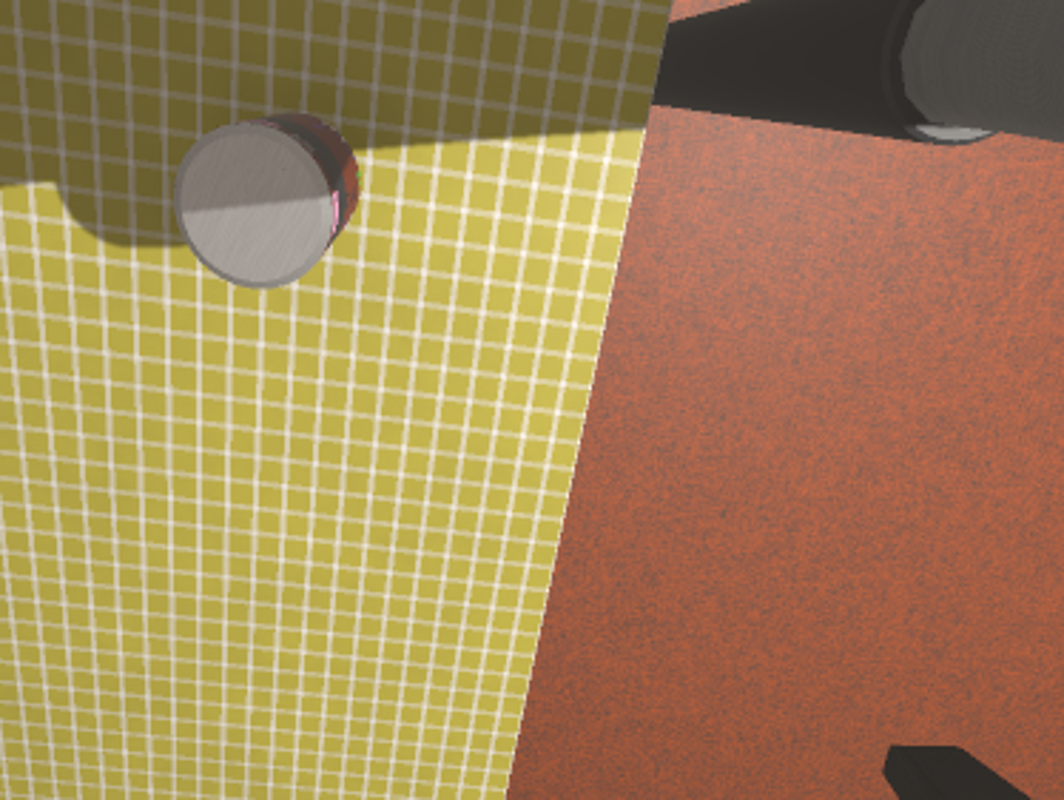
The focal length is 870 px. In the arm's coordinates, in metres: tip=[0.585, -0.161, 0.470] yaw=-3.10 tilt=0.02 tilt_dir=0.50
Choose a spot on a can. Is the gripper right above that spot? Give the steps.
Can: pixel (266, 197)
Going straight down, the gripper lands at: (456, 229)
Error right in the picture: about -0.078 m
Error up in the picture: about 0.030 m
Picture right, in the arm's axes = (cos(yaw), sin(yaw)) = (cos(-3.10), sin(-3.10)) = (-0.999, -0.042)
Picture up, in the arm's axes = (-sin(yaw), cos(yaw)) = (0.042, -0.999)
Move = error right * picture right + error up * picture up = -0.078 * (-0.999, -0.042) + 0.030 * (0.042, -0.999) = (0.079, -0.027) m
Goal = tip + move = (0.585, -0.161) + (0.079, -0.027) = (0.664, -0.188) m
Distance to move = sqrt(0.079^2 + (-0.027)^2) = 0.083 m
Lined up (within 0.02 m)? 0.083 >= 0.02, so no
